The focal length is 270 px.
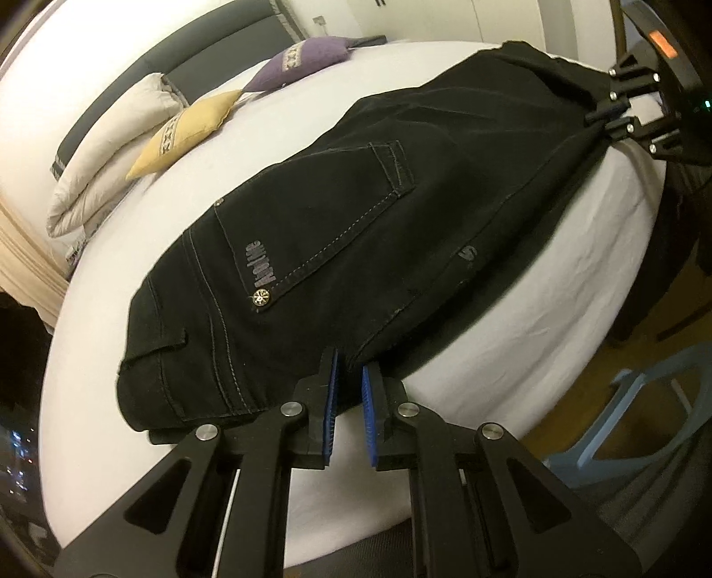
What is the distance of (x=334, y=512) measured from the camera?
109mm

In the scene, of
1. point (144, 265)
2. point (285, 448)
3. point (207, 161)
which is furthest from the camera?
point (207, 161)

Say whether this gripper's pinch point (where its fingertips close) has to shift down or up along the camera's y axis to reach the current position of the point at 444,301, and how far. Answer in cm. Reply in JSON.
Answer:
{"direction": "up", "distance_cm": 2.9}

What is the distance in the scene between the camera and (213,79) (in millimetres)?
1363

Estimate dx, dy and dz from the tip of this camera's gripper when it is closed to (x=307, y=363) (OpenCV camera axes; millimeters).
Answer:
(-23, 6, 16)

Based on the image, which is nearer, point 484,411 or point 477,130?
point 484,411

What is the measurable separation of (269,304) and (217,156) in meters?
0.55

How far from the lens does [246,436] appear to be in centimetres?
7.0

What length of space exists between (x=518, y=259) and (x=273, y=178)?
0.20 metres

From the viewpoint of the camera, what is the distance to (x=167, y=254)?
8.45 inches

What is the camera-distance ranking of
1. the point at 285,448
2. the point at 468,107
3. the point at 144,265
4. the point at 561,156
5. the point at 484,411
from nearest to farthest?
1. the point at 285,448
2. the point at 484,411
3. the point at 561,156
4. the point at 468,107
5. the point at 144,265

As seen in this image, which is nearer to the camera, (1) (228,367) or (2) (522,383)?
(2) (522,383)

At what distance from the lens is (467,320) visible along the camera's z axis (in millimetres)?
131

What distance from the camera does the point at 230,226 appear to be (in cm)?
20.9

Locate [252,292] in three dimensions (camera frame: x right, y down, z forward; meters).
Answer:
(-0.065, 0.002, 0.176)

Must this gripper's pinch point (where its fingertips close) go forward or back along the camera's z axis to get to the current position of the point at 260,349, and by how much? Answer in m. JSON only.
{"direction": "forward", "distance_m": 0.027}

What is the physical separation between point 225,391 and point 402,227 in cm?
14.7

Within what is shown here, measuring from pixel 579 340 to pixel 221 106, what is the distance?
3.673 feet

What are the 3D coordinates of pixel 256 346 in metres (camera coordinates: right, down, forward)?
(-0.057, 0.035, 0.159)

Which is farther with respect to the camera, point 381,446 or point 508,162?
point 508,162

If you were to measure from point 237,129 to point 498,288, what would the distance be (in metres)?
0.76

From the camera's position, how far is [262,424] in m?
0.07

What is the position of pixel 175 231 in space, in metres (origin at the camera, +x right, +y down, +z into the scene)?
(-0.291, -0.098, 0.381)

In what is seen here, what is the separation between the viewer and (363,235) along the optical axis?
0.540 feet

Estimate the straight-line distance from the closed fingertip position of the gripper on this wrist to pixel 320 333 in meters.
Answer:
0.03

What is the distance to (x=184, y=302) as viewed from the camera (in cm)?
18.8

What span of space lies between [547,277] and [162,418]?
0.856ft
